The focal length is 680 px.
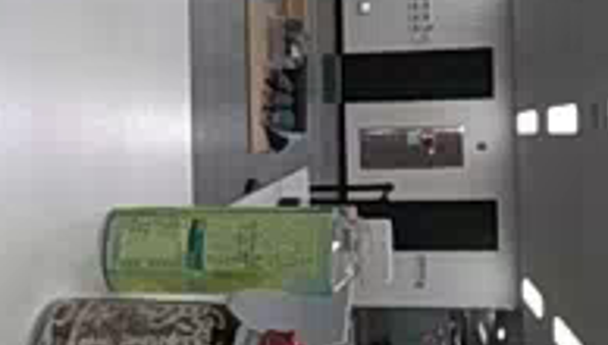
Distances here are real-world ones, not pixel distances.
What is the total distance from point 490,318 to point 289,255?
1090.0cm

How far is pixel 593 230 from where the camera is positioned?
6.451 metres

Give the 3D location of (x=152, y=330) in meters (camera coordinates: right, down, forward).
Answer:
(-0.076, 0.078, 0.342)

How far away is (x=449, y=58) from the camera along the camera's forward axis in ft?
34.585

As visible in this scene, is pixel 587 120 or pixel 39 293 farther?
pixel 587 120

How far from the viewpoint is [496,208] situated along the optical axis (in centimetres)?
1055.3

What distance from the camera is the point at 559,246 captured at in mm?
7953

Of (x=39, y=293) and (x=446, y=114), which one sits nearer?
(x=39, y=293)

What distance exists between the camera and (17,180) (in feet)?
1.136

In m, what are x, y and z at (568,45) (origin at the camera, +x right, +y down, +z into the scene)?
(2.842, -1.370, 7.227)

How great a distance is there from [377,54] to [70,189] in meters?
10.631

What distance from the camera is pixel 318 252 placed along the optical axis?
40.6 cm

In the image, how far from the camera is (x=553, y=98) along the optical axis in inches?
319.72

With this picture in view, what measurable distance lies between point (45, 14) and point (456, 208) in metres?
10.617

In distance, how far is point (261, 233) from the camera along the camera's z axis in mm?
414

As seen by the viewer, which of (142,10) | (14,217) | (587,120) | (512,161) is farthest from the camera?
(512,161)

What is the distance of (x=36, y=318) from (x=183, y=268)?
88 millimetres

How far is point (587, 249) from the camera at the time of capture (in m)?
6.722

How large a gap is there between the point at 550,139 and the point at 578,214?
151.7cm

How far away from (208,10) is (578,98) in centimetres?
456.1

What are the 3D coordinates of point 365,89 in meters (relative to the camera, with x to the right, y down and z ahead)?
(0.977, -1.345, 10.857)

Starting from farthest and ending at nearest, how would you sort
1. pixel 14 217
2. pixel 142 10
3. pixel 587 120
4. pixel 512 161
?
pixel 512 161, pixel 587 120, pixel 142 10, pixel 14 217

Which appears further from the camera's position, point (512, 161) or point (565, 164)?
point (512, 161)
